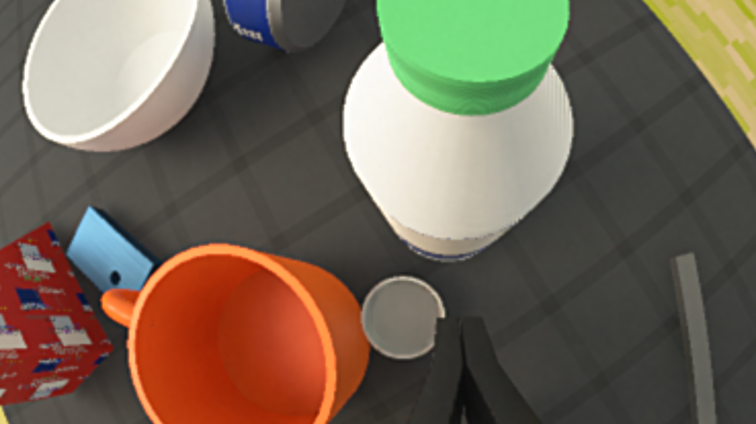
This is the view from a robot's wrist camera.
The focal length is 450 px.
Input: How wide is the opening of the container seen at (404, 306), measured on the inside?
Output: 0.03 m
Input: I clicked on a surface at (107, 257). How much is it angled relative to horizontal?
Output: 0 degrees
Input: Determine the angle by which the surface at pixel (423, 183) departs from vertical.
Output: 27 degrees
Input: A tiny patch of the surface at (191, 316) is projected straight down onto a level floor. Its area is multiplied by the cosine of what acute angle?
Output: 90 degrees
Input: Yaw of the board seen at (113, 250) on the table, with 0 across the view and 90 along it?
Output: 30 degrees
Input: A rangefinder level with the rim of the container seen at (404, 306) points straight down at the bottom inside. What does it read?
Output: 0.02 m
